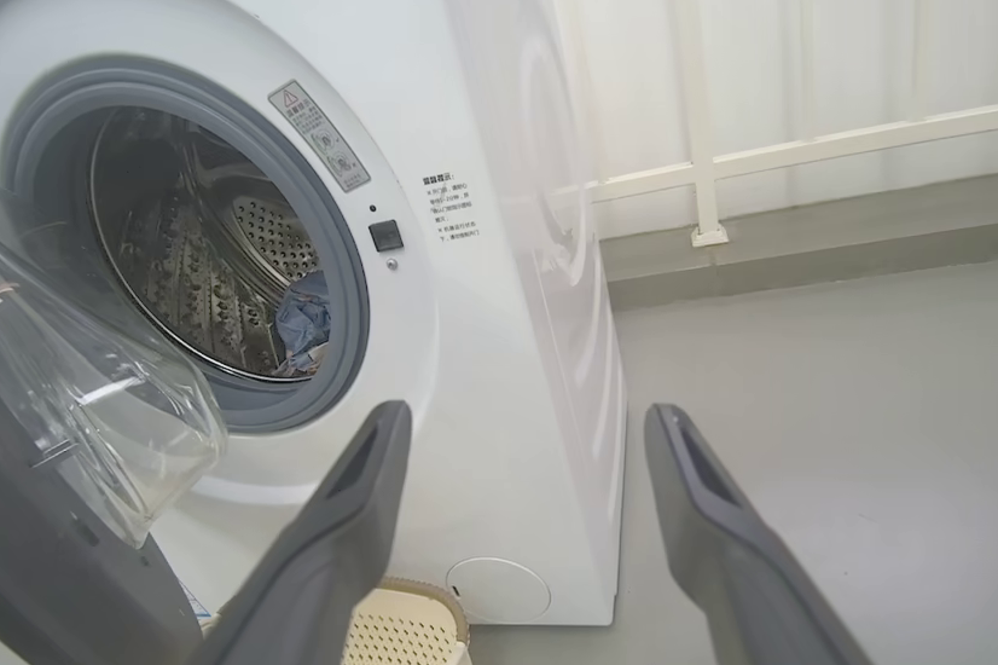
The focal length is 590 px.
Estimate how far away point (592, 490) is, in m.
0.545
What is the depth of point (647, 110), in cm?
106.1
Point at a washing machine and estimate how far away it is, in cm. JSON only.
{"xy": [68, 35], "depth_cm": 39.5}
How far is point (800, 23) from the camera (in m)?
0.955
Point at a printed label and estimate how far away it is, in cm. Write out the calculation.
Pixel: (288, 98)
Edges: (281, 89), (361, 184)
Apparent size = √((361 − 281)² + (184 − 89)²) = 124 px
Physical size ≈ 7.9 cm
Distance from the camera = focal length × physical size ÷ apparent size = 590 × 7.9 ÷ 124 = 37.6 cm
